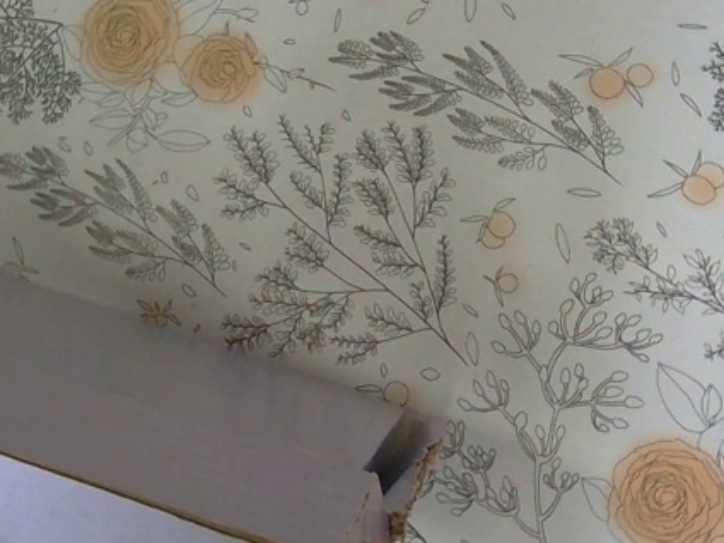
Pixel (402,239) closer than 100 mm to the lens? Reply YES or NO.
NO.
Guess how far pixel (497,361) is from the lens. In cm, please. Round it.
23 cm.
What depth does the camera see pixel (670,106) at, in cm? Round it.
23 cm.
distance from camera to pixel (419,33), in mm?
248 mm.
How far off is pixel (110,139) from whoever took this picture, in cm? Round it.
26 cm.
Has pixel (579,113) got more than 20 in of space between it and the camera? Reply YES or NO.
NO.
